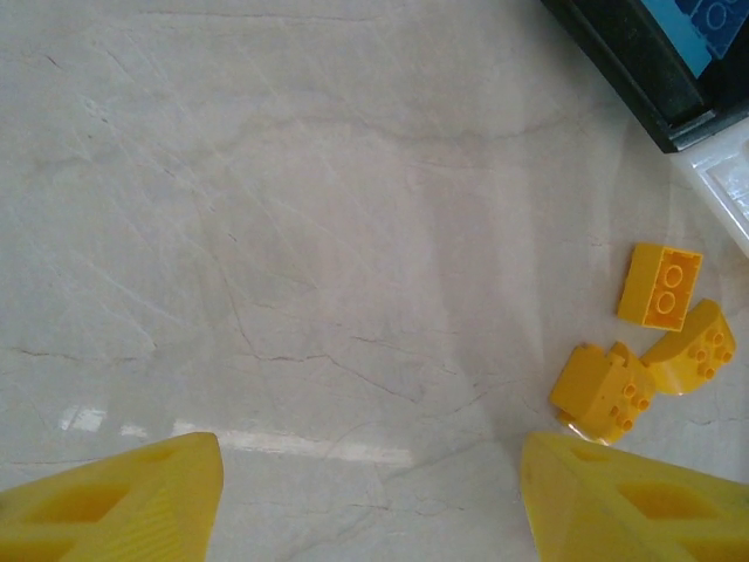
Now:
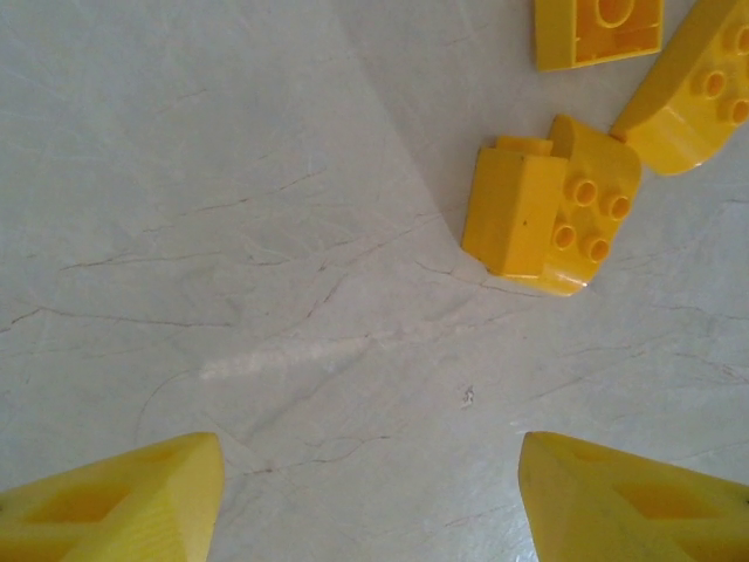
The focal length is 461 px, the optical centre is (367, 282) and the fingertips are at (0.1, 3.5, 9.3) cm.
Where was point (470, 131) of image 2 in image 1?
[574, 336]
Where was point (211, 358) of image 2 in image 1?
[394, 418]
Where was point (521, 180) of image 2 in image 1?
[607, 374]
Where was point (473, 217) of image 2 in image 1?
[563, 383]
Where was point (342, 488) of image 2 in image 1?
[421, 539]
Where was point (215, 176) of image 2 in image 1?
[448, 315]
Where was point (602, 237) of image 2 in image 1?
[630, 418]
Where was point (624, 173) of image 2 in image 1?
[648, 386]
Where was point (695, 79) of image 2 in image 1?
[691, 349]
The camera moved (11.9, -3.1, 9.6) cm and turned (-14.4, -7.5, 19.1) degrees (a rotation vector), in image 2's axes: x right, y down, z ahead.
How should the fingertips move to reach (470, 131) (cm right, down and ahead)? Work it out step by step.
Same point in image 1: (574, 336)
Lens distortion: small
With the camera's turn undone = (574, 336) rotated by (14.4, 7.5, -19.1) degrees = (643, 132)
Parallax in x = 643 - 470 = 173 px
Pixels from centre = 643 - 367 = 276 px
Depth = (focal length * move right - pixels from centre * move ahead) / parallax = (461 * 11.9 - 276 * 9.6) / 173 = (5485.9 - 2649.6) / 173 = 2836.3 / 173 = 16.4 cm
Right of the camera = (x - centre x) * depth / focal length = (470 - 367) * 16.4 / 461 = 3.7 cm
Down from the camera = (y - centre y) * depth / focal length = (131 - 282) * 16.4 / 461 = -5.4 cm
From the fingertips = (right, down, depth) - fingertips = (3.7, -5.4, 16.4) - (0.1, 3.5, 9.3) = (3.6, -8.9, 7.1) cm
Between the fingers? no
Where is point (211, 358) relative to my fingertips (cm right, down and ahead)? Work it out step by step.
Same point in image 1: (394, 418)
Lens distortion: small
With the camera's turn undone = (394, 418) rotated by (14.4, 7.5, -19.1) degrees = (476, 276)
Parallax in x = 476 - 211 = 265 px
Pixels from centre = 476 - 367 = 109 px
Depth = (focal length * move right - pixels from centre * move ahead) / parallax = (461 * 11.9 - 109 * 9.6) / 265 = (5485.9 - 1046.4) / 265 = 4439.5 / 265 = 16.8 cm
Right of the camera = (x - centre x) * depth / focal length = (211 - 367) * 16.8 / 461 = -5.7 cm
Down from the camera = (y - centre y) * depth / focal length = (358 - 282) * 16.8 / 461 = 2.8 cm
From the fingertips = (right, down, depth) - fingertips = (-5.7, 2.8, 16.8) - (0.1, 3.5, 9.3) = (-5.8, -0.7, 7.5) cm
Between the fingers? no
